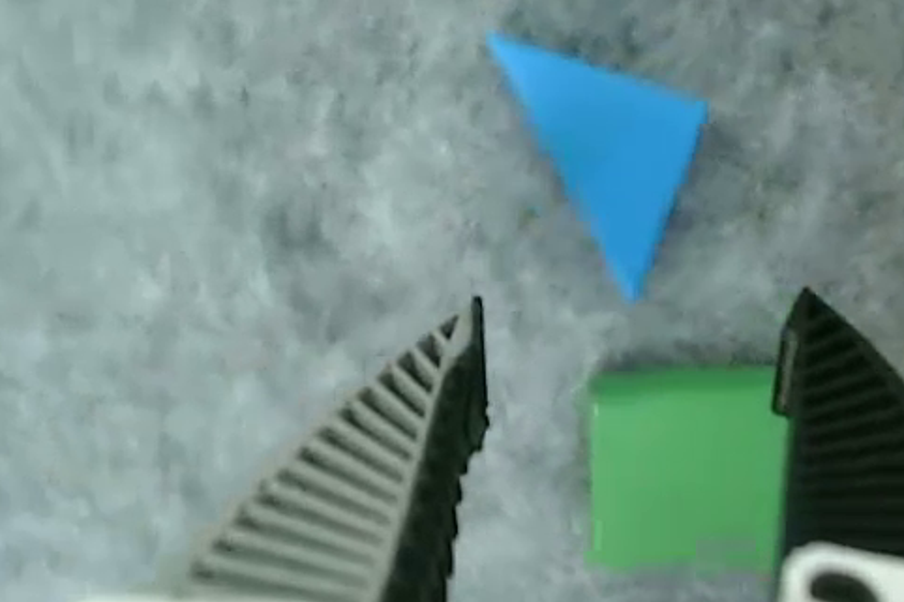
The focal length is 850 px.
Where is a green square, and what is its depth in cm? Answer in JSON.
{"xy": [685, 462], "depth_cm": 14.0}
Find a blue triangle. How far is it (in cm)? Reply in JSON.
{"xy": [606, 143], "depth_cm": 12.2}
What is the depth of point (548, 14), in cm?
13.2
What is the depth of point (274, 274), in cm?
14.3
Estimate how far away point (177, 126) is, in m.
0.137
